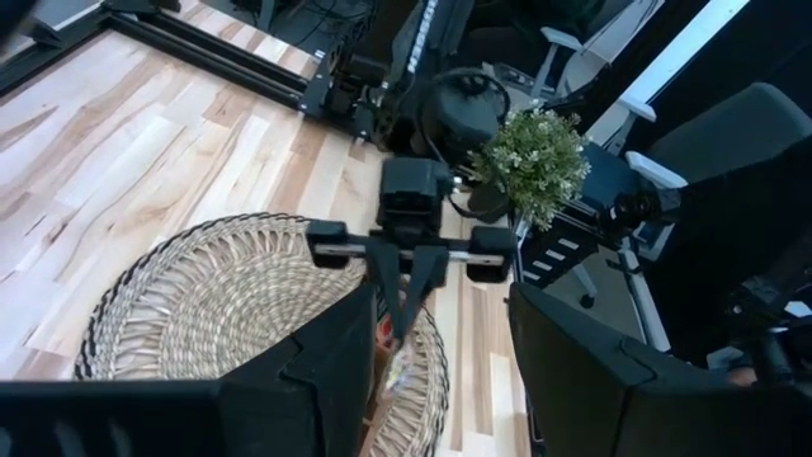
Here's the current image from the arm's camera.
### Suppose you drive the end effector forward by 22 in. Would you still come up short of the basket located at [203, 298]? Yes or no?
No

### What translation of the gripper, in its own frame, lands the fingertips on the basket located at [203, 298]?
Left: 9.1 in; down: 6.3 in; forward: 11.4 in

